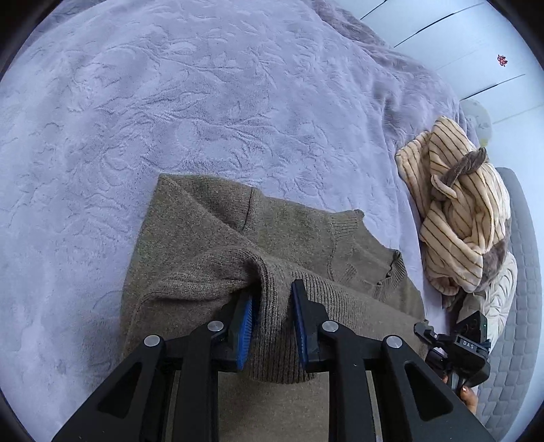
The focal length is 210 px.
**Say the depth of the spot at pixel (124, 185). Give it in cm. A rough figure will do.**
About 11 cm.

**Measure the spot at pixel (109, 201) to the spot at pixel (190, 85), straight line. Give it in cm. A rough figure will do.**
About 12 cm.

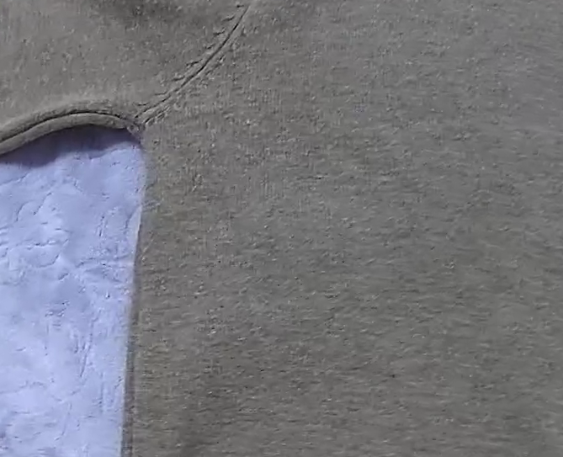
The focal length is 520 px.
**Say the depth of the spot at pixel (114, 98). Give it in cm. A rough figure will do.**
About 24 cm.

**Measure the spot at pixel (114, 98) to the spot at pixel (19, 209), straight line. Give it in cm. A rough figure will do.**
About 7 cm.

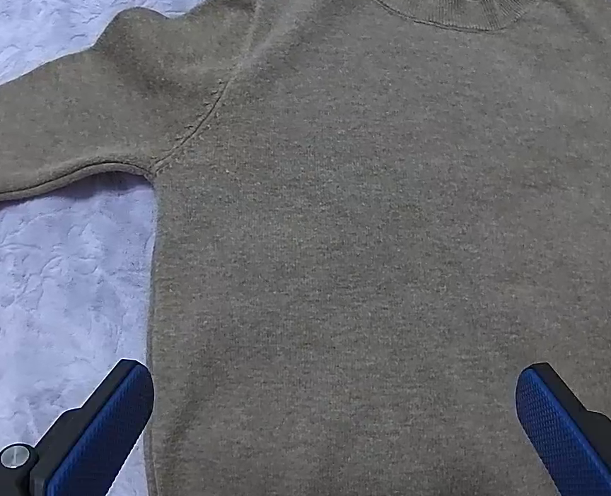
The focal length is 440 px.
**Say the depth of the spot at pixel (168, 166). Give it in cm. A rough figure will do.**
About 27 cm.

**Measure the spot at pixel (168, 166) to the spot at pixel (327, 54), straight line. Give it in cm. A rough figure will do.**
About 13 cm.

